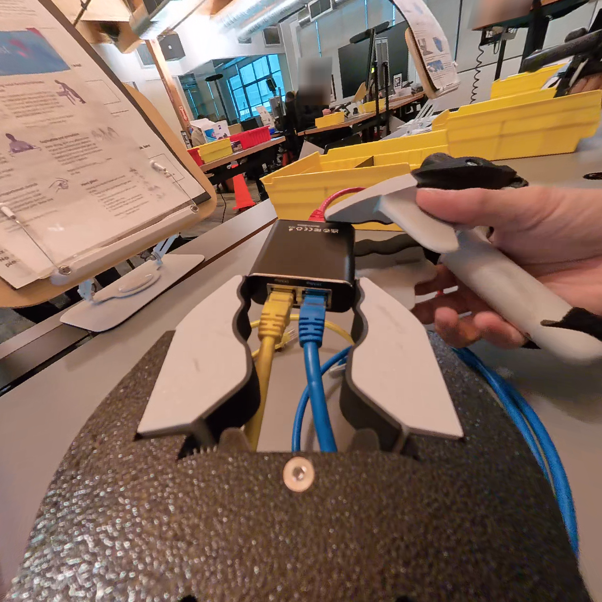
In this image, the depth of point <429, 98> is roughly 918 millimeters.
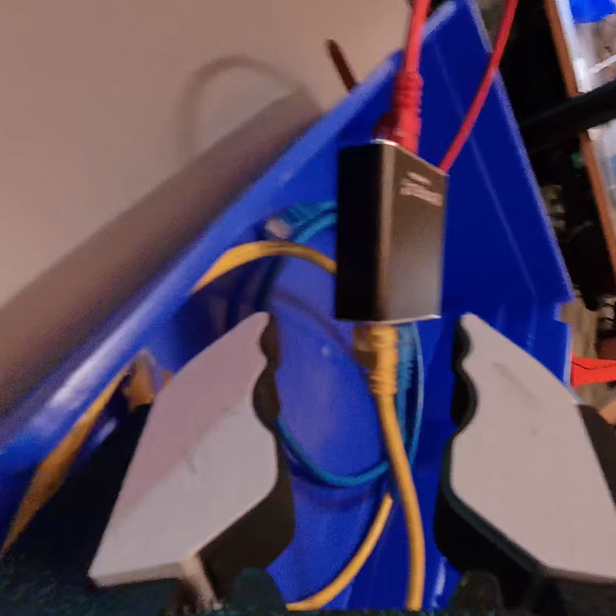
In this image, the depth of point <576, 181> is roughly 1466 millimeters.
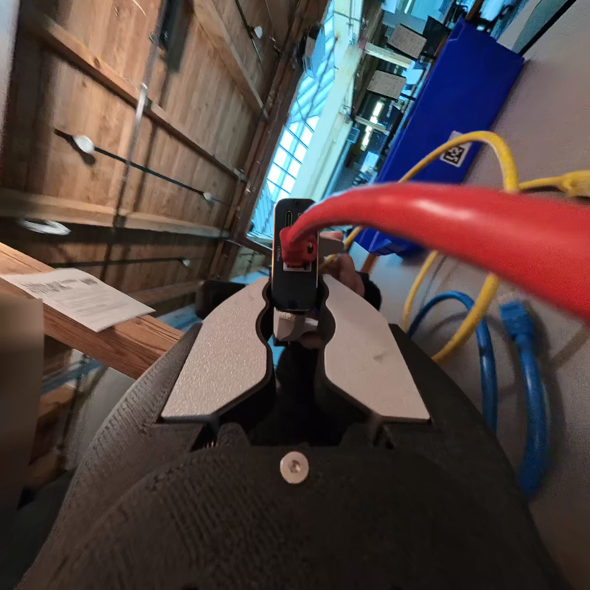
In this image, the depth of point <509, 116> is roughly 297 millimeters.
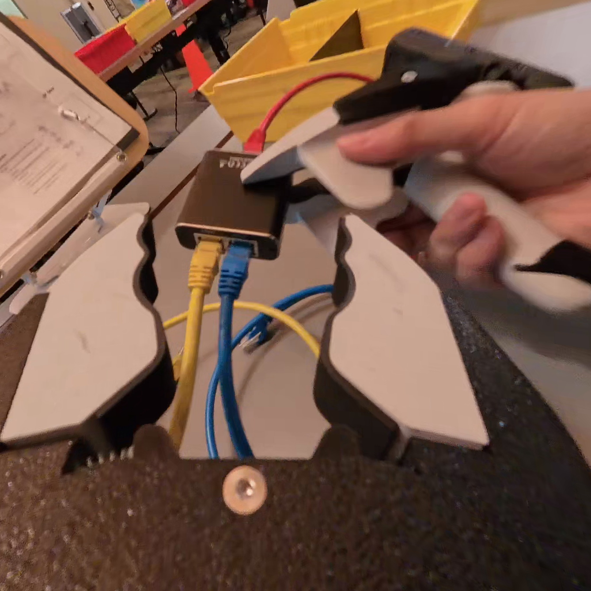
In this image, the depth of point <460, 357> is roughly 81 millimeters.
